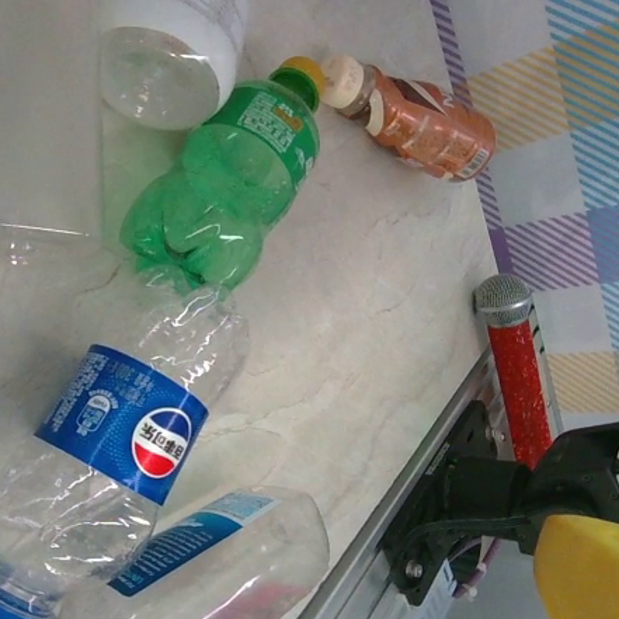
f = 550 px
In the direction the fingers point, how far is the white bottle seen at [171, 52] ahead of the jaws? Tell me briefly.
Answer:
Approx. 18 cm.
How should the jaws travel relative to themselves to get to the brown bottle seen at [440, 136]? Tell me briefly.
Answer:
Approximately 14 cm right, 3 cm up and 36 cm forward.
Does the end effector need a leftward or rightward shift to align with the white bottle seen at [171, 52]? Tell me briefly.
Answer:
left
